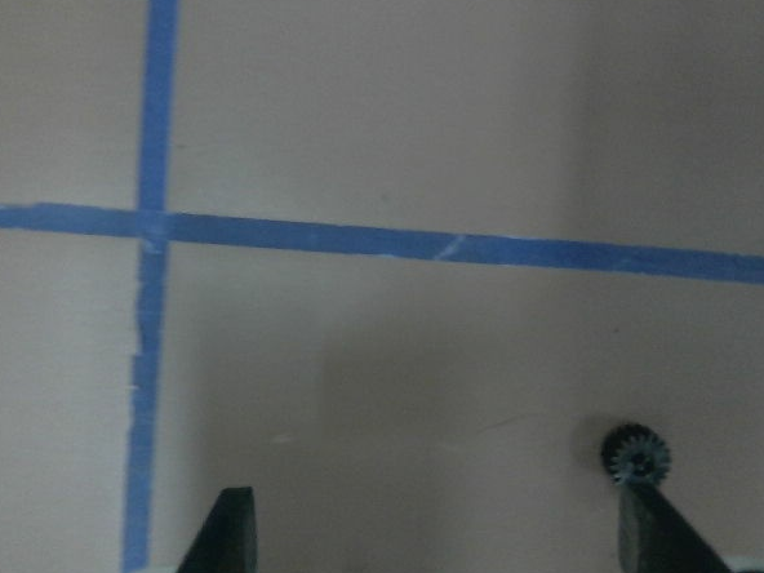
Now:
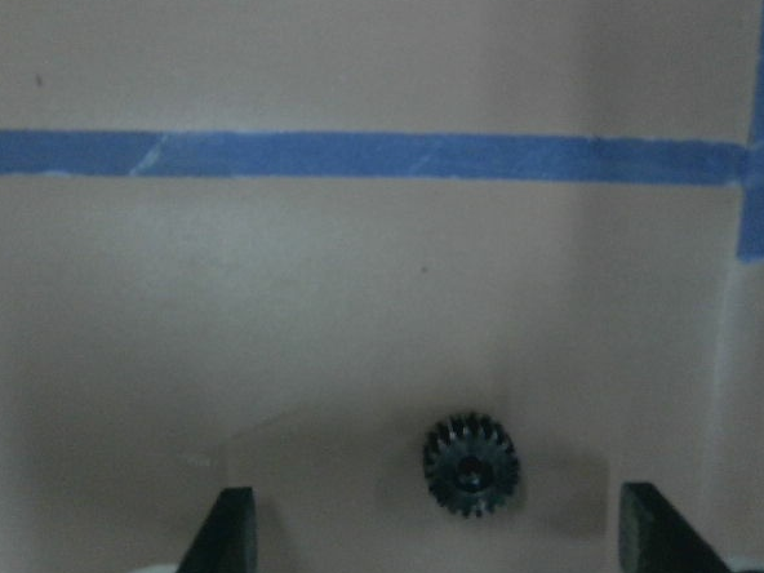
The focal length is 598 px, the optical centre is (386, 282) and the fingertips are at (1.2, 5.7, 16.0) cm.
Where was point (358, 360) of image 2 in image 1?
[566, 386]
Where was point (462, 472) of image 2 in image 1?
[634, 462]
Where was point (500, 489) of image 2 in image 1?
[657, 475]
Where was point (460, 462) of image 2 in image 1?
[633, 456]
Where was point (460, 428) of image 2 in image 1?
[633, 434]
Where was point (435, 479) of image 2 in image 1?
[618, 465]
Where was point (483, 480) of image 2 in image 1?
[646, 468]
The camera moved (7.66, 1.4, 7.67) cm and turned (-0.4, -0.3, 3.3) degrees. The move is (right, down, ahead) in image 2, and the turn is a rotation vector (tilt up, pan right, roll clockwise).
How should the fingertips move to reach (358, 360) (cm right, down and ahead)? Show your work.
Same point in image 1: (566, 386)
Lens distortion: small
Without the rotation = (566, 386) rotated by (0.4, 0.3, -3.3) degrees = (575, 371)
Shift in x = 575 - 358 = 217 px
Pixels from centre = 575 - 386 = 189 px
Depth = (focal length * move right - pixels from centre * move ahead) / shift = (598 * 7.66 - 189 * 7.67) / 217 = (4580.68 - 1449.63) / 217 = 3131.05 / 217 = 14.4 cm
Right of the camera = (x - centre x) * depth / focal length = (358 - 386) * 14.4 / 598 = -0.7 cm
Down from the camera = (y - centre y) * depth / focal length = (360 - 282) * 14.4 / 598 = 1.9 cm
From the fingertips = (right, down, depth) - fingertips = (-0.7, 1.9, 14.4) - (1.2, 5.7, 16.0) = (-1.9, -3.8, -1.6) cm
Between the fingers? no
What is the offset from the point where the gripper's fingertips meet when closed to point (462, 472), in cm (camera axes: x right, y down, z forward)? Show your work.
Same point in image 1: (634, 462)
Lens distortion: small
Without the rotation = (634, 462) rotated by (0.4, 0.3, -3.3) degrees = (647, 443)
Shift in x = 647 - 462 = 185 px
Pixels from centre = 647 - 386 = 261 px
Depth = (focal length * move right - pixels from centre * move ahead) / shift = (598 * 7.66 - 261 * 7.67) / 185 = (4580.68 - 2001.87) / 185 = 2578.81 / 185 = 13.9 cm
Right of the camera = (x - centre x) * depth / focal length = (462 - 386) * 13.9 / 598 = 1.8 cm
Down from the camera = (y - centre y) * depth / focal length = (472 - 282) * 13.9 / 598 = 4.4 cm
From the fingertips = (right, down, depth) - fingertips = (1.8, 4.4, 13.9) - (1.2, 5.7, 16.0) = (0.6, -1.3, -2.1) cm
Between the fingers? maybe
